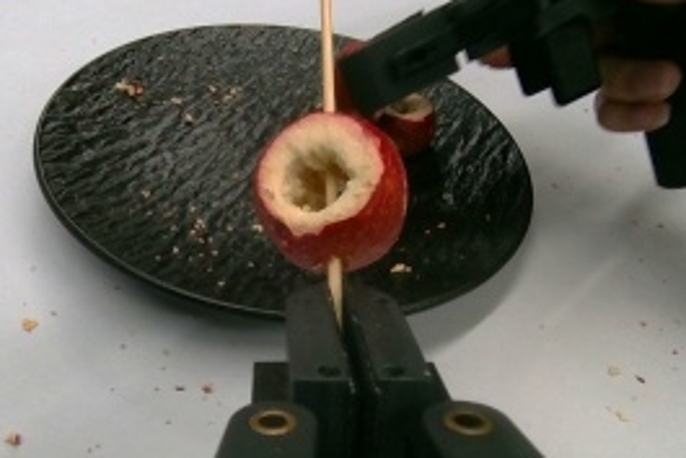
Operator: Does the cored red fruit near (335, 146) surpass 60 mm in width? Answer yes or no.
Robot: no
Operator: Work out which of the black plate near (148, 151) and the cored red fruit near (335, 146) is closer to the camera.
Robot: the cored red fruit
